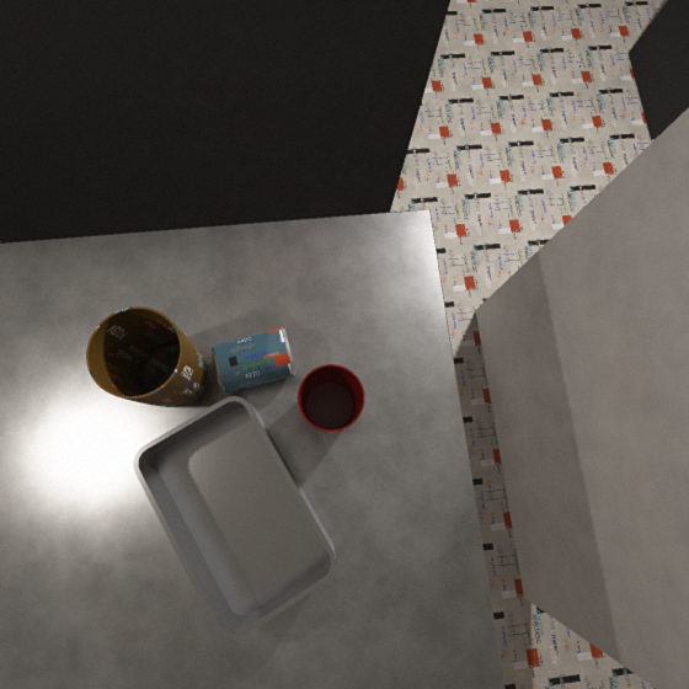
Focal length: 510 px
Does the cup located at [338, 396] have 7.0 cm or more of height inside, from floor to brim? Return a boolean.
true
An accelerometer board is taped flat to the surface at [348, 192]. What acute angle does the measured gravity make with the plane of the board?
0 degrees
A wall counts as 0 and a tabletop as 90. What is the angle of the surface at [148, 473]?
1 degree
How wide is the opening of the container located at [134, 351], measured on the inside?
10.7 cm
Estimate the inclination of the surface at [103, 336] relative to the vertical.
1 degree
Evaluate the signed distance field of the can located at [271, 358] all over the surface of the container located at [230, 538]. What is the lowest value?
1.4 cm
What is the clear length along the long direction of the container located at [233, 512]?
26.0 cm
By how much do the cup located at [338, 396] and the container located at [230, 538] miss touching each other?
5.4 cm
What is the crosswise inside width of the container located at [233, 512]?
15.9 cm
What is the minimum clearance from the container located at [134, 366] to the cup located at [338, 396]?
14.1 cm
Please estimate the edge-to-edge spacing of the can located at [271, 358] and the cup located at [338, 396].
2.6 cm
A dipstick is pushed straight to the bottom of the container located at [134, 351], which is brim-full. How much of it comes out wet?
17.9 cm
